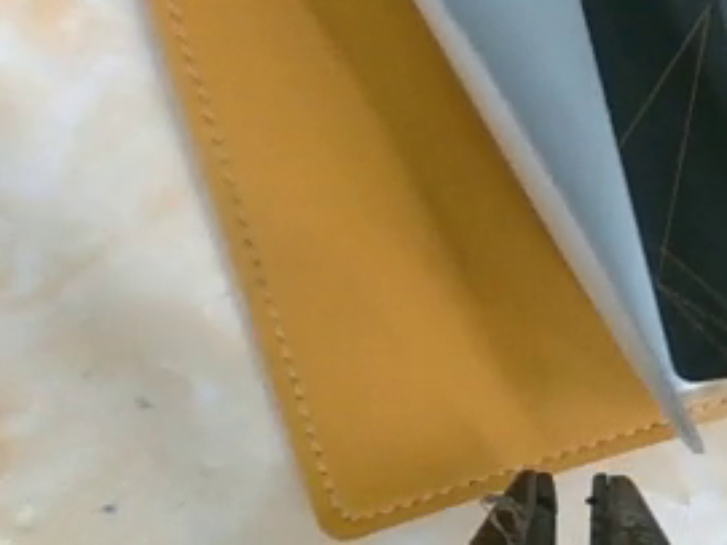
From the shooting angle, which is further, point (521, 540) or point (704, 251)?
point (704, 251)

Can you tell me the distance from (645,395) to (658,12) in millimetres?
59

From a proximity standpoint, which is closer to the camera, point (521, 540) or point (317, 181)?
point (521, 540)

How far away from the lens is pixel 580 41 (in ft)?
0.553

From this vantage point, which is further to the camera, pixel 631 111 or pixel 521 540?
pixel 631 111

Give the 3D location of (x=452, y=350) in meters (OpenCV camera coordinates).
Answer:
(0.014, 0.012, 0.179)

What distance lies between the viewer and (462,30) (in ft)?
0.540

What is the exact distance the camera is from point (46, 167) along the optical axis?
17.6cm

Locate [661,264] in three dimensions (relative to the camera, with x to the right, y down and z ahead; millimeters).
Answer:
(45, -1, 169)

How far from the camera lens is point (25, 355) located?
0.178 meters

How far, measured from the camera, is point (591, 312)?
179 mm

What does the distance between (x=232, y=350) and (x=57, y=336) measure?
0.081 ft

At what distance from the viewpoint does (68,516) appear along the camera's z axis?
17.9 centimetres

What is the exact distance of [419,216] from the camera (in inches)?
6.99

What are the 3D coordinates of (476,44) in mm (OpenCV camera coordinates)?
(16, -32, 165)

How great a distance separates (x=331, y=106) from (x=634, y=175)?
4.6cm

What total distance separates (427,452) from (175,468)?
3.8 centimetres

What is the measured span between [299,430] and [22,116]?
0.059m

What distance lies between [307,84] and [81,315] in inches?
1.84

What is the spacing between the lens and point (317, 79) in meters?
0.176

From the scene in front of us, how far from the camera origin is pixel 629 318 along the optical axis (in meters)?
0.172
